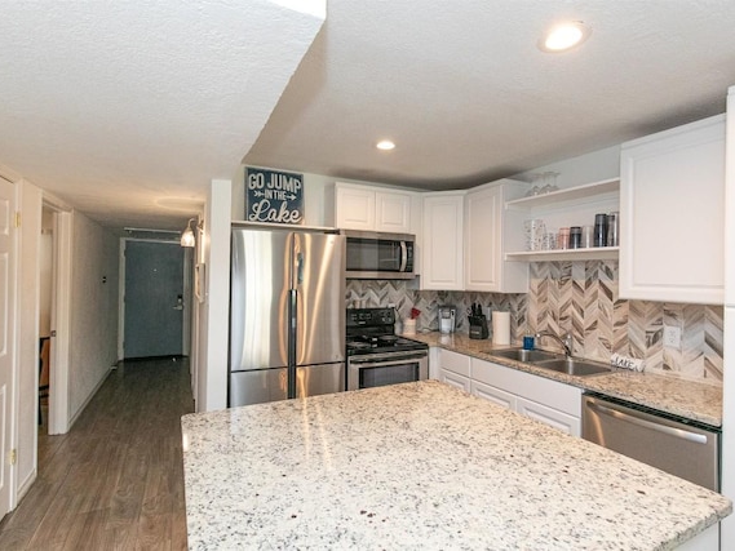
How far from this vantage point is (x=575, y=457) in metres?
1.26

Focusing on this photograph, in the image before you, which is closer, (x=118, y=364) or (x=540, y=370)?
(x=540, y=370)

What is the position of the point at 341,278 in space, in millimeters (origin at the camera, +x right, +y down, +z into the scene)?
(-201, 20, 3132)

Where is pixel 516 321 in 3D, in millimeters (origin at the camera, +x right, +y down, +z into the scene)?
(1289, 404, 3528)

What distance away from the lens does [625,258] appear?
7.73 ft

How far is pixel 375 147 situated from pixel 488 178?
1.37 m

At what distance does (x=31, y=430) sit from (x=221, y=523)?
9.10 ft

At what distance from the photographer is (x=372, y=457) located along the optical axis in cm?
124

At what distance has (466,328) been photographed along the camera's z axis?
4076 millimetres

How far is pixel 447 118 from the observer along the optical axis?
2278mm

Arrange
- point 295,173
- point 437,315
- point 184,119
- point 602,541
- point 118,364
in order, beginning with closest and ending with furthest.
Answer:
point 602,541 → point 184,119 → point 295,173 → point 437,315 → point 118,364

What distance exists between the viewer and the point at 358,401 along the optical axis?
5.84 feet

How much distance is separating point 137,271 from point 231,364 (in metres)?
5.04

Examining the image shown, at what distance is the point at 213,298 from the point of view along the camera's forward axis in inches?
103

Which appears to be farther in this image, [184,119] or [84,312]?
[84,312]

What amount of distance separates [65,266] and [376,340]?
290 cm

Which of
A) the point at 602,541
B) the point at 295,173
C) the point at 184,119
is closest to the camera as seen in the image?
the point at 602,541

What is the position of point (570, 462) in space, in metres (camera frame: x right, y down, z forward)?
(0.61, 0.56, 1.22)

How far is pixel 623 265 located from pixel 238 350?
2.46m

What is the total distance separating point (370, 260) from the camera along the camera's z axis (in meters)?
3.43

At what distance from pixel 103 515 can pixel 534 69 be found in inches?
131

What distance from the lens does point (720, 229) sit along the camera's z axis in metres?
1.95

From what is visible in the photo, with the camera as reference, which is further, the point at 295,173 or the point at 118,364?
the point at 118,364
